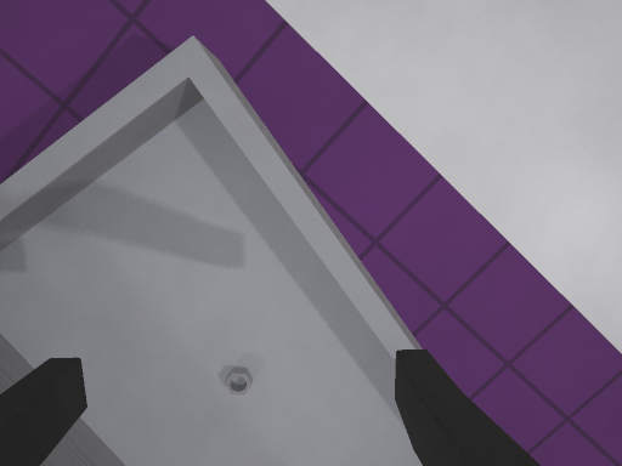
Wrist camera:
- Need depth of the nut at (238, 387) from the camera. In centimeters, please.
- 17.9cm from the camera.
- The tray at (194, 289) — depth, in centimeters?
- I'd estimate 17.2cm.
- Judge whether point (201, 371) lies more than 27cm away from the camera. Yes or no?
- No.
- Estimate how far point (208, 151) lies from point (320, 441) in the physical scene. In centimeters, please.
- Looks like 13.2cm.
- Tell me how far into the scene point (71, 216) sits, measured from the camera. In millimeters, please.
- The depth is 164mm.
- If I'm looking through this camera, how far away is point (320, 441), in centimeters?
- 18.8cm.
